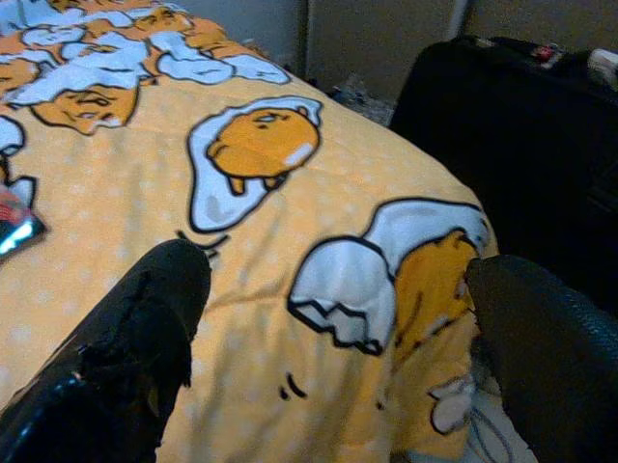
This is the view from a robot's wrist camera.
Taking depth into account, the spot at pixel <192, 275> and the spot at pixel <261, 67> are 55.6cm apart.
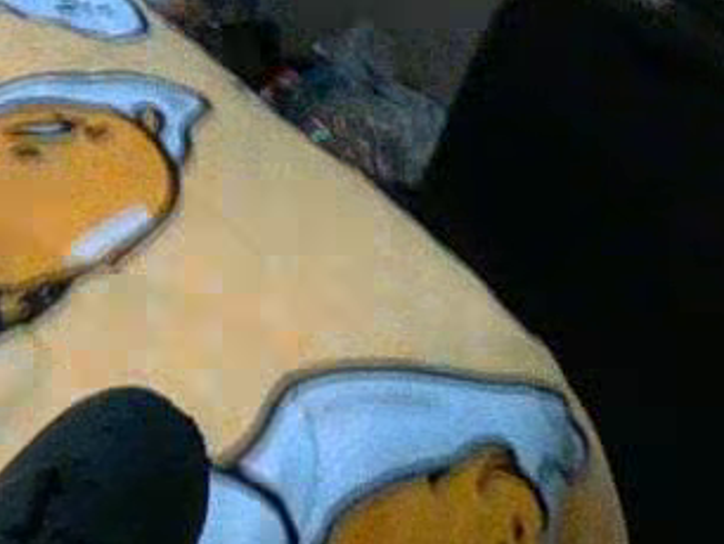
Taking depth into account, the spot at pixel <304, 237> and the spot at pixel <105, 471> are 34.4cm apart.
